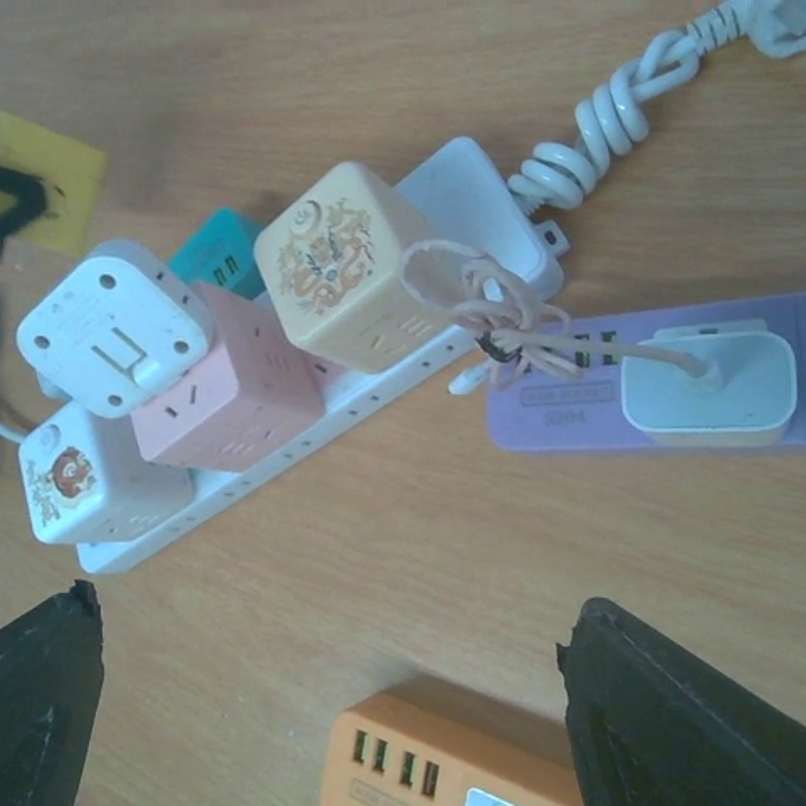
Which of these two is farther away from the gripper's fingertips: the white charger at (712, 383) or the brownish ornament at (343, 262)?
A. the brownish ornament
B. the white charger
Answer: A
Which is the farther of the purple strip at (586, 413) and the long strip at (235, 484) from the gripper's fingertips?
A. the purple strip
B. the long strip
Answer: B
